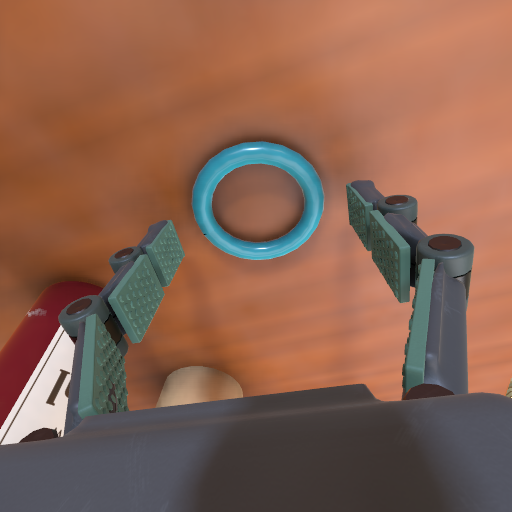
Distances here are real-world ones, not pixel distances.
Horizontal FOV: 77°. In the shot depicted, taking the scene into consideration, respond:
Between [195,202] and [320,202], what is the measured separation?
0.073 metres

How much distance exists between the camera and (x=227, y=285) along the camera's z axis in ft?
0.800

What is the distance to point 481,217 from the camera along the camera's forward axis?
0.674 feet

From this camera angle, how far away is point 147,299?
5.62 inches

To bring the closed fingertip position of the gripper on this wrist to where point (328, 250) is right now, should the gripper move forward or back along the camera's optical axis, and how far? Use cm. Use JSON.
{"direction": "forward", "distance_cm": 5.2}

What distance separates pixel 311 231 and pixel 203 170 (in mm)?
75

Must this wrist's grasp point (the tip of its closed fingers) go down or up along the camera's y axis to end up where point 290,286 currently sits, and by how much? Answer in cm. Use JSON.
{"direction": "down", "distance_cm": 3.6}

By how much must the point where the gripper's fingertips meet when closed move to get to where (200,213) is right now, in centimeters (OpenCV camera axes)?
(-3.5, -1.3, 1.9)

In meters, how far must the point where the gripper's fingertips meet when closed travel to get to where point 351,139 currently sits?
0.071

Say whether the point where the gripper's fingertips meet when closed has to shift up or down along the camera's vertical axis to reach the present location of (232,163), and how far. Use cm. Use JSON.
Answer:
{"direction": "up", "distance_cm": 3.7}

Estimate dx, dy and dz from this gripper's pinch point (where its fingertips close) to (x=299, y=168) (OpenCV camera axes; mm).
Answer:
(21, -35, 2)

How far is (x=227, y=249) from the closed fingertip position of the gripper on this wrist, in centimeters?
4.2

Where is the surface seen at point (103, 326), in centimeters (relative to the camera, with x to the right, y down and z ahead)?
(-5.4, 2.5, 11.3)

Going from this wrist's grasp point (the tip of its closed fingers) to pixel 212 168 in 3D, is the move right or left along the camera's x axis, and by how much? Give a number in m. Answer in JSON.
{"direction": "left", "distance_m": 0.025}

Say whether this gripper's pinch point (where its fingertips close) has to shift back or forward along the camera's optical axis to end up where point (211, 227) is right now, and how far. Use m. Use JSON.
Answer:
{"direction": "forward", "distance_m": 0.027}

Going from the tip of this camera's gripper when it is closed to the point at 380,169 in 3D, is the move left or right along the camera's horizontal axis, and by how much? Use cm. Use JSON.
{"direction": "right", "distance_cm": 7.0}

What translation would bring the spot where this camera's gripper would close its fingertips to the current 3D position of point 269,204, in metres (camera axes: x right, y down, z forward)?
(0.006, -0.020, 0.029)

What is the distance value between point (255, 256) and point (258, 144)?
7.3 centimetres

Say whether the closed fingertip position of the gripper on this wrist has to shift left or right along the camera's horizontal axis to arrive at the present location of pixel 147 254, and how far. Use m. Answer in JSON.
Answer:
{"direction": "left", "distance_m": 0.056}

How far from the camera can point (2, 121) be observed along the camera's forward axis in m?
0.166
